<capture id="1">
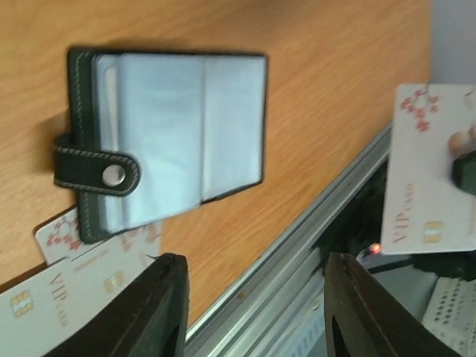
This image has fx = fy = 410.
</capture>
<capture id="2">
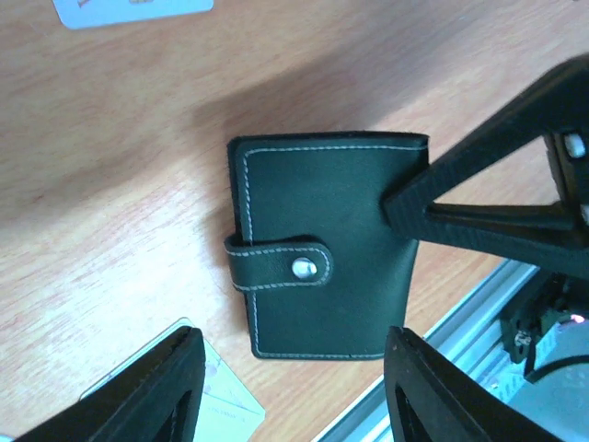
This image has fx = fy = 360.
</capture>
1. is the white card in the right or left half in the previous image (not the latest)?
right
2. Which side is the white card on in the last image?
left
